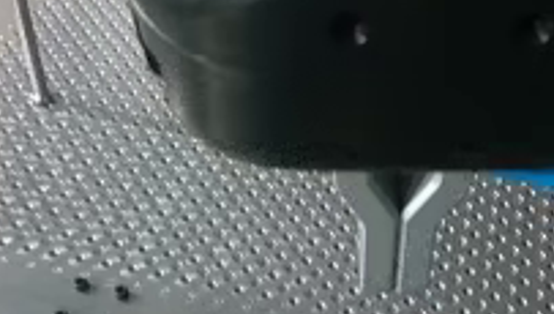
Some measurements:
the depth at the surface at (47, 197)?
66 cm
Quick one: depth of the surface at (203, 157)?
70 cm
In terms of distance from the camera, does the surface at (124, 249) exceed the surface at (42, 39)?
no
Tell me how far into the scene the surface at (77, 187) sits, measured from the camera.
67 cm
